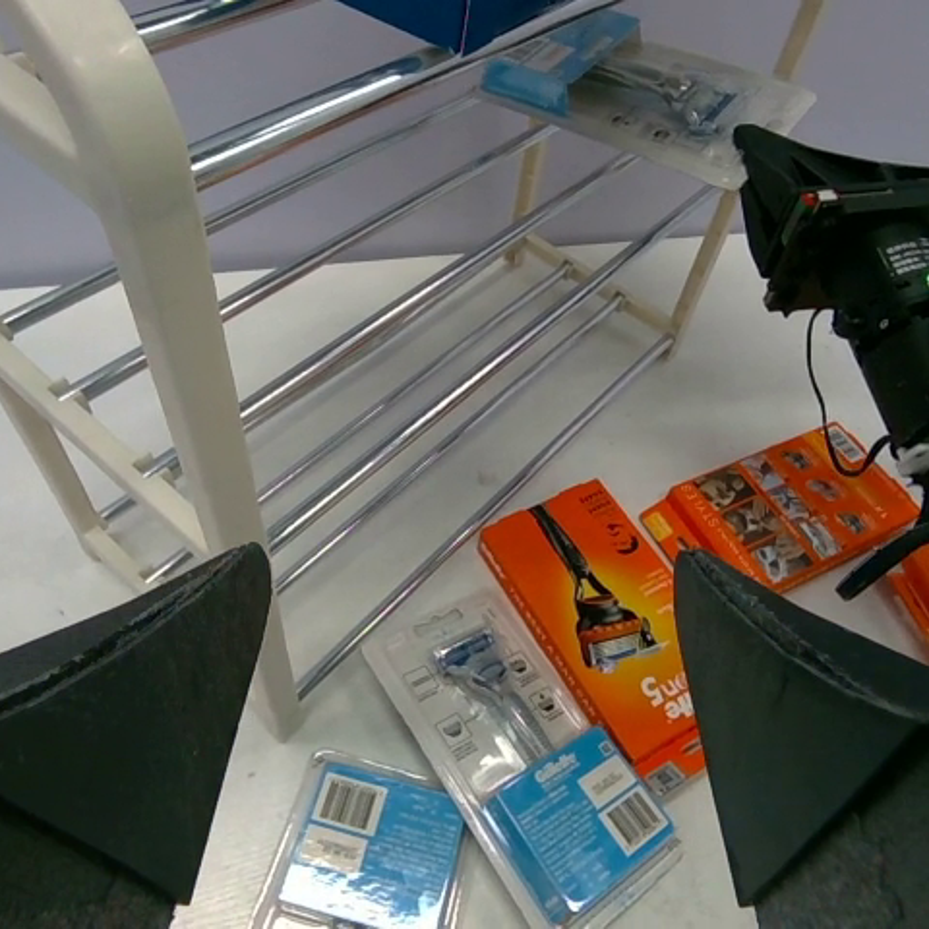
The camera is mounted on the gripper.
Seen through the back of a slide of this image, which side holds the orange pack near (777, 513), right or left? Left
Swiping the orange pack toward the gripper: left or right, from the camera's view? Left
